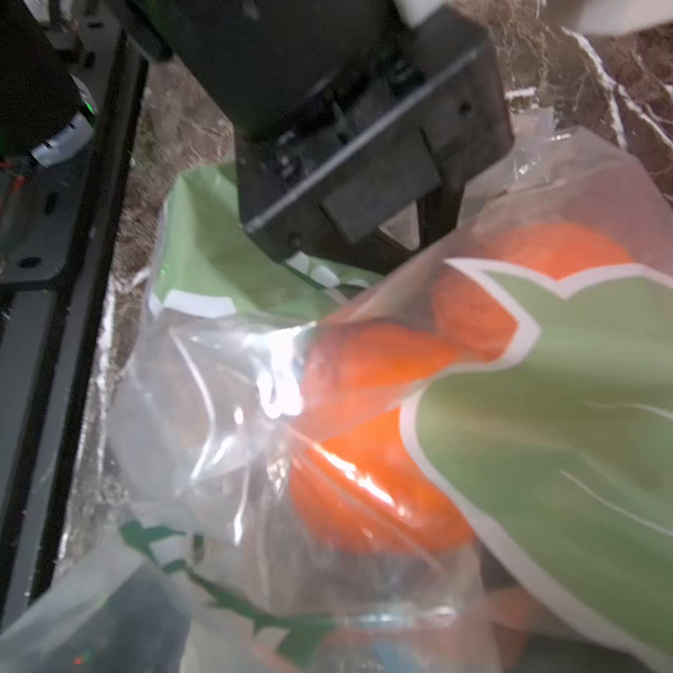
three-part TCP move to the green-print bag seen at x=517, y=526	right 1.5 inches; up 0.7 inches; back 0.3 inches
